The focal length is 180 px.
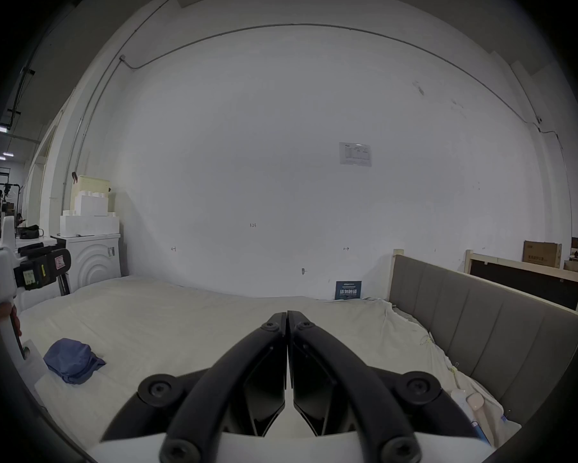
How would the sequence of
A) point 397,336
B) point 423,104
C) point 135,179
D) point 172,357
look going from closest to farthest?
point 172,357 < point 397,336 < point 423,104 < point 135,179

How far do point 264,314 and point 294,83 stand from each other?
160.2 centimetres

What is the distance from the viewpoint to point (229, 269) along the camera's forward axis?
118.1 centimetres

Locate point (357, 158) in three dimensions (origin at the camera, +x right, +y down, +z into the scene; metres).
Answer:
(0.456, -0.491, 1.108)

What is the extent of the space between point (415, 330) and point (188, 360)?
87.3 cm

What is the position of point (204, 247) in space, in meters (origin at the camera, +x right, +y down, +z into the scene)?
(-0.597, 0.108, 1.193)

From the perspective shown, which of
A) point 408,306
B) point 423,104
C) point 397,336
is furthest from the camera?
point 423,104

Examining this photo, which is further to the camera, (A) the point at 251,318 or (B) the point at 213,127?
(B) the point at 213,127

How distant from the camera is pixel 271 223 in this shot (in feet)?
3.800

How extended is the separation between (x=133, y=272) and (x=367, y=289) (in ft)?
6.490

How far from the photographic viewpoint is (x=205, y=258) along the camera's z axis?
119.3 centimetres

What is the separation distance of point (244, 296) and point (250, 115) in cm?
127.6

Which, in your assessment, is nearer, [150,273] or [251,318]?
[251,318]

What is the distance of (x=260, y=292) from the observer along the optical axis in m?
1.167

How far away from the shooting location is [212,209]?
1184mm

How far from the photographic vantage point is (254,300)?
1.040m

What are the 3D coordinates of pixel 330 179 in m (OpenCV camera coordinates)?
(0.269, -0.336, 1.125)

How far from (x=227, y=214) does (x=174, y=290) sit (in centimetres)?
64.1

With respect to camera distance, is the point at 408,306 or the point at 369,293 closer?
the point at 408,306

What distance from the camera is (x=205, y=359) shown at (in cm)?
46.5

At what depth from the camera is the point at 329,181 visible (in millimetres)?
1126

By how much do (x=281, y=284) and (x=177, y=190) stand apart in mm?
1041

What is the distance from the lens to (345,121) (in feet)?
3.616
